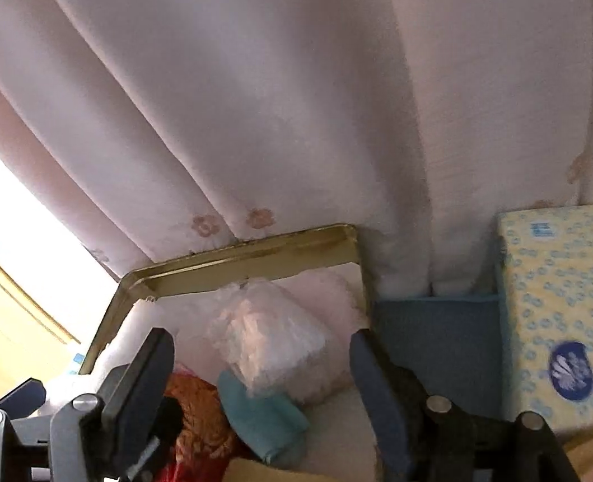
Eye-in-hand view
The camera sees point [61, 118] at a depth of 138 millimetres.
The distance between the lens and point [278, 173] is 164 millimetres.
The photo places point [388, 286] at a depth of 227 millimetres.
